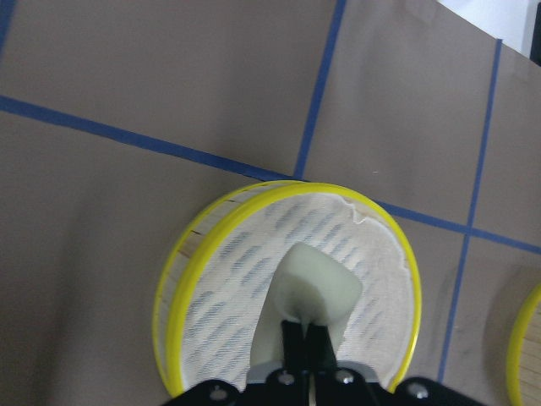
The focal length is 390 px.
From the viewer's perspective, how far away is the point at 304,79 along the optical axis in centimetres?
35.6

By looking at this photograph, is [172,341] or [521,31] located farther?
[521,31]

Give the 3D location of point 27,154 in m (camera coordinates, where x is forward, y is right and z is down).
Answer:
(0.264, -0.167, -0.032)

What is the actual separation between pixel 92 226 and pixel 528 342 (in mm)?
520

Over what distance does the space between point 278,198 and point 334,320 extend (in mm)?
132

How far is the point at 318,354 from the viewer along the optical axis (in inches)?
5.09

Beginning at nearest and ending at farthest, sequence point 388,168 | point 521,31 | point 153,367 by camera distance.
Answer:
point 153,367
point 388,168
point 521,31

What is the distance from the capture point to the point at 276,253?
32.0 cm

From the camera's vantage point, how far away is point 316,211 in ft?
1.070

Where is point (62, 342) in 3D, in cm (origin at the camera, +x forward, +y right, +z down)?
(27.7, -15.0, 9.9)

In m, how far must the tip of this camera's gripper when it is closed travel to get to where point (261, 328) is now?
0.022

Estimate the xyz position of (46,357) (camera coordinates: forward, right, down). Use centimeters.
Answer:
(27.3, -16.0, 10.9)

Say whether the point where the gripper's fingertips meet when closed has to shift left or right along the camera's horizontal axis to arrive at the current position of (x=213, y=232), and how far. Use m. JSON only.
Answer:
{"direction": "left", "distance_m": 0.052}

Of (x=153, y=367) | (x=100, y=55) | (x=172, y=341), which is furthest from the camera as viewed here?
(x=153, y=367)

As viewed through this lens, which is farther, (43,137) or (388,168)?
(388,168)

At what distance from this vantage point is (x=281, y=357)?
0.491 ft

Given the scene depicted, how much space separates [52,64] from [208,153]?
12.4 centimetres

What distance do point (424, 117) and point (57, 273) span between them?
37.6 cm

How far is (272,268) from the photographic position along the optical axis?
31.9 centimetres

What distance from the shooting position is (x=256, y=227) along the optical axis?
310mm

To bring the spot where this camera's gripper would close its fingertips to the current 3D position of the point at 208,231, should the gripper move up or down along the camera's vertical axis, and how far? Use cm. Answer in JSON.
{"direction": "up", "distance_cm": 3.8}

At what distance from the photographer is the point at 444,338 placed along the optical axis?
45.0 centimetres

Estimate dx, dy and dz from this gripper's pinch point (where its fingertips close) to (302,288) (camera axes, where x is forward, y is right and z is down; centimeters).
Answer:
(0.2, 0.0, -2.3)

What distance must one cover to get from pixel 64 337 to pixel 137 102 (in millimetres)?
178

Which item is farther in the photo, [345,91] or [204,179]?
[345,91]

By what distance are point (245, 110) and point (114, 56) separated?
0.107 m

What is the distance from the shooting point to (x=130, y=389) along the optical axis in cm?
29.8
